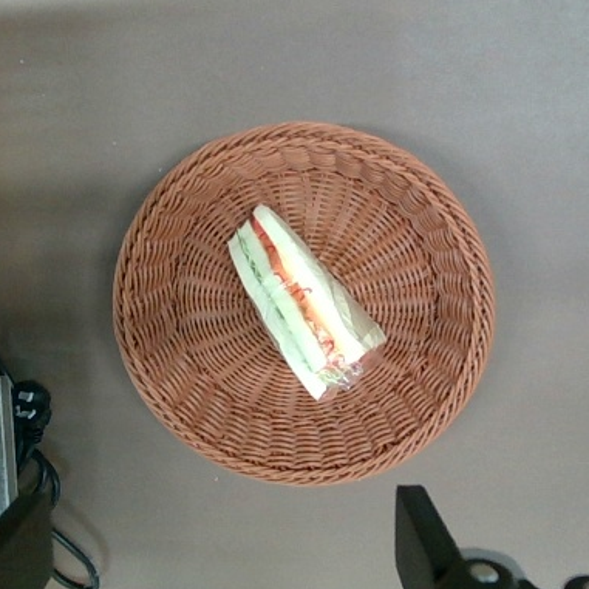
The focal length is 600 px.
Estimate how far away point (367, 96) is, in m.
0.469
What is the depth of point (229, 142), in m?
0.429
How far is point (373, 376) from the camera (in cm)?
51.7
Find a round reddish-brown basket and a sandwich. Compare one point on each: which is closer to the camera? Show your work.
Round reddish-brown basket: at (169, 353), depth ≈ 50.2 cm
Sandwich: at (300, 300), depth ≈ 41.6 cm
Depths: 41.6 < 50.2
Closer to the camera: sandwich
